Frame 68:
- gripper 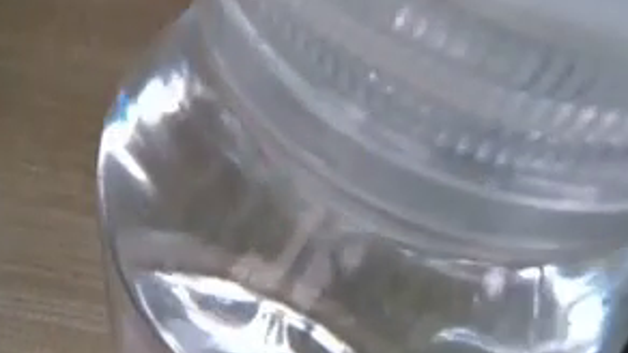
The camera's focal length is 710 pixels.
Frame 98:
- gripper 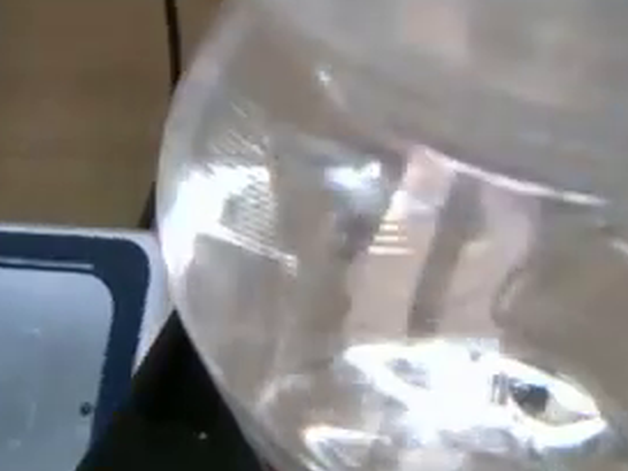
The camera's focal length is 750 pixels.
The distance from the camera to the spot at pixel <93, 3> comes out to 38.9 cm.
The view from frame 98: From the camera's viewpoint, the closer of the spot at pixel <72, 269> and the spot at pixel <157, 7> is the spot at pixel <72, 269>.
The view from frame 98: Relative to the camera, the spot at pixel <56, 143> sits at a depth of 35.9 cm.
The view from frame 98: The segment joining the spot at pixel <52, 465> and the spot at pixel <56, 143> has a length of 17.4 cm.
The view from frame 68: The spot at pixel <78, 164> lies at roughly 24.7 cm from the camera.
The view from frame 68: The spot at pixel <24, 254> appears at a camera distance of 22.5 cm.
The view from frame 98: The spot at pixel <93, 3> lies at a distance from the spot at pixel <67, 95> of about 5.4 cm.
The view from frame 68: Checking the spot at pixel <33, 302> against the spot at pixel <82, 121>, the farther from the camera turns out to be the spot at pixel <82, 121>.
